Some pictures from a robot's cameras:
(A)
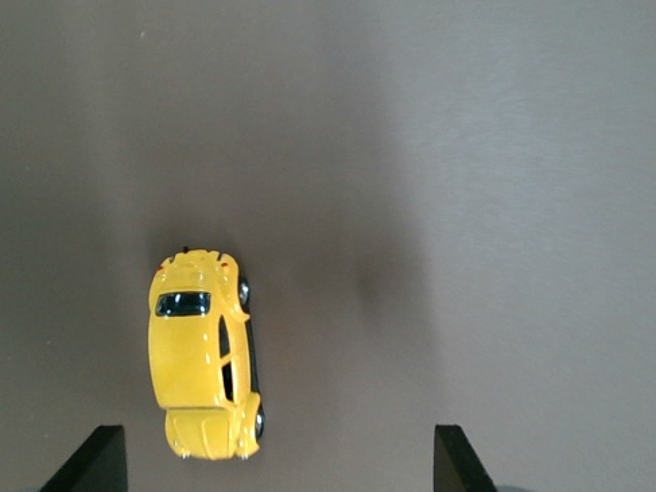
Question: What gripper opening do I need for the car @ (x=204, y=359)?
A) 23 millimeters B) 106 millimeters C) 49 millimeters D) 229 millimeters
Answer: C) 49 millimeters

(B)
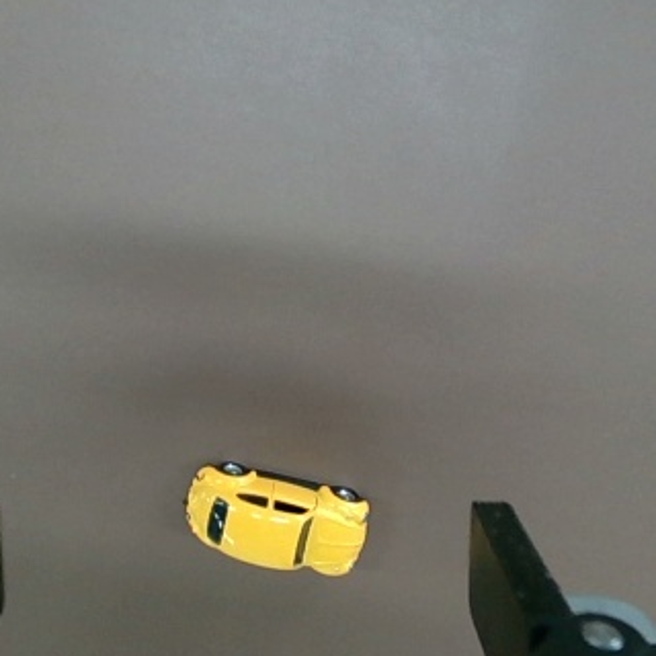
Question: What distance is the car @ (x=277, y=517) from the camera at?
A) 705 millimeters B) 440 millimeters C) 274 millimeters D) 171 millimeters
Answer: B) 440 millimeters

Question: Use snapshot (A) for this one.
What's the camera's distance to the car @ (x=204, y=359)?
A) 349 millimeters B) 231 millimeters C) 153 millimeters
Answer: B) 231 millimeters

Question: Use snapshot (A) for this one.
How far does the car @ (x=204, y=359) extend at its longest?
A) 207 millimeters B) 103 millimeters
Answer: B) 103 millimeters

